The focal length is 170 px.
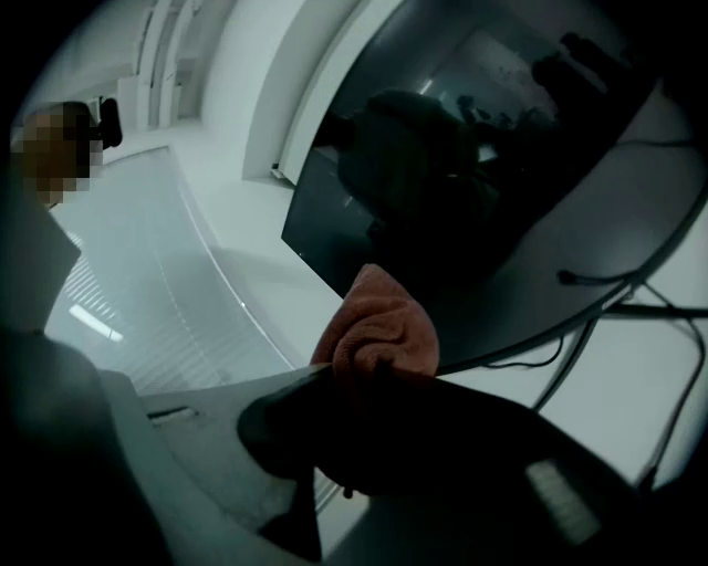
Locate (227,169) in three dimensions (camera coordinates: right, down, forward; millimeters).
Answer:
(-598, -521, 578)

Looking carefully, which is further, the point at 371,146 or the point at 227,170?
the point at 227,170

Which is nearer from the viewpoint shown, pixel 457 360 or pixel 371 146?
pixel 371 146

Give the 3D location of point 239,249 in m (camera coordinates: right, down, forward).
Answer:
(-0.350, -0.097, 0.441)

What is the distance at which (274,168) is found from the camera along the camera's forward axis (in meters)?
0.66

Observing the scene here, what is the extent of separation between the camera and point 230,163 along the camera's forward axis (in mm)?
584

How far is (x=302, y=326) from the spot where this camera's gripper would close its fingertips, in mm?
355

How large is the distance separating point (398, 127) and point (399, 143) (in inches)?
0.58

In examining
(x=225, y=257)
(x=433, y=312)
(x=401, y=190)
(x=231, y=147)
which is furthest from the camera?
(x=231, y=147)

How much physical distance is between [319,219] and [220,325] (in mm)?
369

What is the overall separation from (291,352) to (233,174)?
80.0cm

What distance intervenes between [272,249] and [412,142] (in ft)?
1.64

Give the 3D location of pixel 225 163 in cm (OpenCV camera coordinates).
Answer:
(-64.0, -58.1, 59.1)

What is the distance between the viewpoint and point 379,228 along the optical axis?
0.588 feet

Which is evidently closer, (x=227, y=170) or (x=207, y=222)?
(x=207, y=222)

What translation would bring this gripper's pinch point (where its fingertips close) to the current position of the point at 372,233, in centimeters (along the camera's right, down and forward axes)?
(2.6, -10.8, 8.1)

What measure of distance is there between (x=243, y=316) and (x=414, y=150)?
0.48 m

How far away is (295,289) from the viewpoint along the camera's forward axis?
18.78 inches

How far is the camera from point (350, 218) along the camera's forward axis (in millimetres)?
191

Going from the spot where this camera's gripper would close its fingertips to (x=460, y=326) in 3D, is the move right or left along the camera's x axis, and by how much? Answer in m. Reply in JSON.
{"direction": "right", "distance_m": 0.141}

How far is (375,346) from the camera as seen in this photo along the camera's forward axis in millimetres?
103

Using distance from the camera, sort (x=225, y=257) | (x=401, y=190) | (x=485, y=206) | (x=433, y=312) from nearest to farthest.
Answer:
(x=485, y=206), (x=401, y=190), (x=433, y=312), (x=225, y=257)

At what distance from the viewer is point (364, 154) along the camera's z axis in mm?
144

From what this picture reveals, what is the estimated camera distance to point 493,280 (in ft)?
0.47

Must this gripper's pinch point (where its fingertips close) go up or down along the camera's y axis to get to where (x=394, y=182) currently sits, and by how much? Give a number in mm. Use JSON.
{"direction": "up", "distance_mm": 149}

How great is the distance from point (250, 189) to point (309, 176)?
61.9 centimetres

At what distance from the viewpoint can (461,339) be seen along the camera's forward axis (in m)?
0.20
